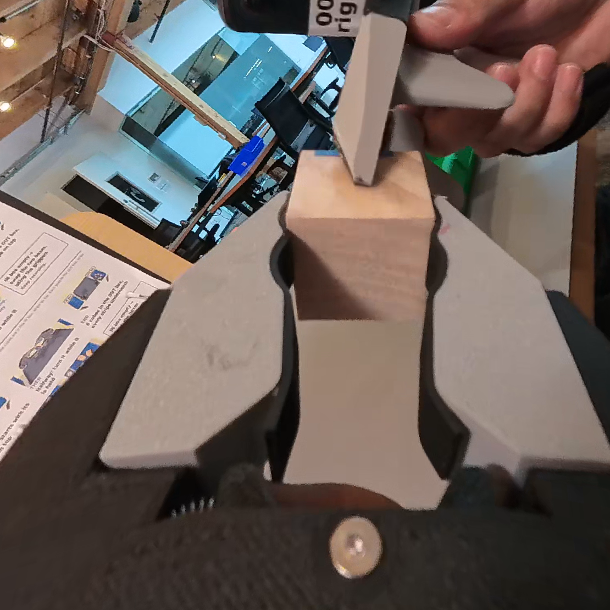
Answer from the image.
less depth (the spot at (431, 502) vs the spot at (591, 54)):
the spot at (591, 54)
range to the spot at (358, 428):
16 in
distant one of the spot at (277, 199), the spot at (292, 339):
the spot at (277, 199)
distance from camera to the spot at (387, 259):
5 in
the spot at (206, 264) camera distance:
4 in
